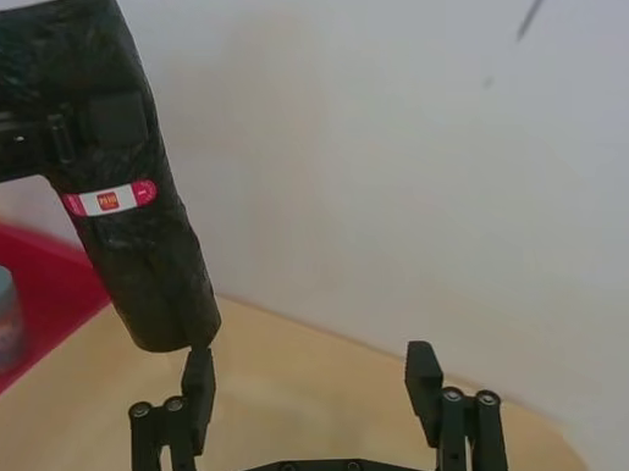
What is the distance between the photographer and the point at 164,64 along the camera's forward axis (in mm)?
320

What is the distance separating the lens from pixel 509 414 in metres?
0.329

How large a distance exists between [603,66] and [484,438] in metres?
0.175

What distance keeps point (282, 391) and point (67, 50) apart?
0.306 m

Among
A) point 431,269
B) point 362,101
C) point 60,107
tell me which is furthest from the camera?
point 431,269

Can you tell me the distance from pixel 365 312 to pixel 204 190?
152 millimetres

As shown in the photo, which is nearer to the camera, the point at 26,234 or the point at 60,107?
the point at 60,107

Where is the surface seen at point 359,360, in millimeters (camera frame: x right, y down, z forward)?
(33, 93, 355)

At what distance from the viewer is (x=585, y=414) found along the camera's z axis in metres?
0.324

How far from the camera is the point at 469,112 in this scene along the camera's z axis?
0.253 metres

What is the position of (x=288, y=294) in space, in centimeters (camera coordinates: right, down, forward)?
(-2.0, 4.7, 37.7)

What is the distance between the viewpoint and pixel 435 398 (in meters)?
0.149

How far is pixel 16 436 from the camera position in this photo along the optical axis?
287 mm

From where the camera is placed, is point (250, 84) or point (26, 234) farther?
point (26, 234)

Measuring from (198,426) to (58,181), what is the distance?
10.4cm

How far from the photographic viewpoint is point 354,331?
0.368 metres

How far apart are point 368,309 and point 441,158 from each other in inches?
5.15

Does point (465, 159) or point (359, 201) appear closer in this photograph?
point (465, 159)

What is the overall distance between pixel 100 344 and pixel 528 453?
31.6 centimetres

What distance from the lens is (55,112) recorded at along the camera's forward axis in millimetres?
156

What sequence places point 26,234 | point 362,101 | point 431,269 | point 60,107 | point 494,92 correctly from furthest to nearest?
1. point 26,234
2. point 431,269
3. point 362,101
4. point 494,92
5. point 60,107

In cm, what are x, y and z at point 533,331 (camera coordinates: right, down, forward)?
(13.8, 6.1, 30.8)

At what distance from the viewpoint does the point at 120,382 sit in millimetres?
376
